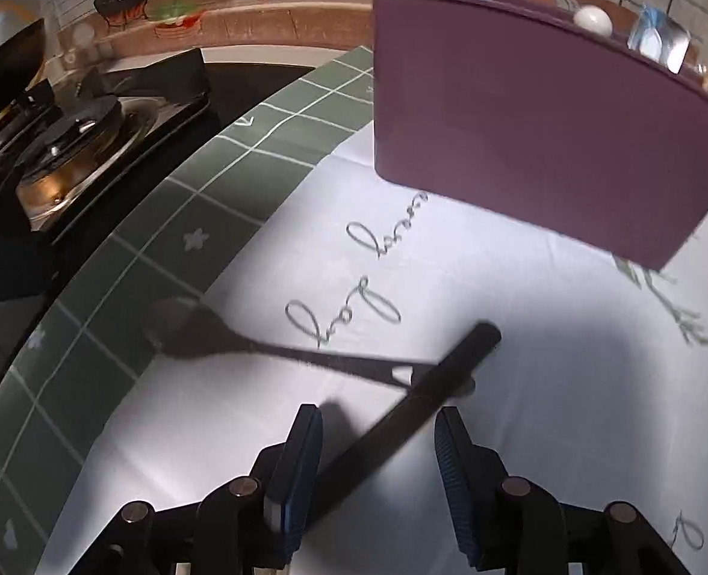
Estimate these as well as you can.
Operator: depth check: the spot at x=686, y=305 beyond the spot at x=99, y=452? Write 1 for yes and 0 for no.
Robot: 1
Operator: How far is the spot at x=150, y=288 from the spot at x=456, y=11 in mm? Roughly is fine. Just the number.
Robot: 181
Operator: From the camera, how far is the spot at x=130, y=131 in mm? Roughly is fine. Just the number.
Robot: 258
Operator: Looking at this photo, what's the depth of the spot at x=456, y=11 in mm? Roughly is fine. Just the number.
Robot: 110
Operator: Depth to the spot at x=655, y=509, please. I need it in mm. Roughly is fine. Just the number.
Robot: 91
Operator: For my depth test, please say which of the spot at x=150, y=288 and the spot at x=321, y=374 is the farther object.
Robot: spot at x=150, y=288
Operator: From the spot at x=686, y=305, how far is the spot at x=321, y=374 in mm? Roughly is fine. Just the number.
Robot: 198
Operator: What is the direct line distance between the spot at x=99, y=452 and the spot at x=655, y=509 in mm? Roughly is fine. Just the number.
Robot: 231
